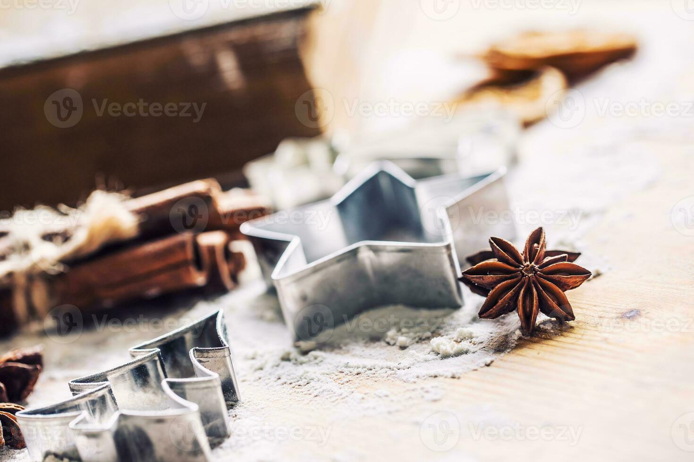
* **Euclidean distance the metal cookie cutter at x=376, y=244 to the star anise at x=525, y=280:** 1.4 inches
* **the cinnamon stick at x=134, y=273–the point at x=133, y=71 distance:** 3.7 inches
* **the star anise at x=525, y=280 distance from lens:** 6.9 inches
* **nearest pick (the point at x=133, y=71, the metal cookie cutter at x=376, y=244):** the metal cookie cutter at x=376, y=244
* **camera-to-cinnamon stick at x=134, y=273 distance:** 8.7 inches
* **nearest to cam (the point at x=113, y=248|the point at x=495, y=355):** the point at x=495, y=355
* **lens-to-point at x=116, y=376 distance:** 6.5 inches
* **distance between the point at x=495, y=355 and the point at x=116, y=376:** 3.1 inches
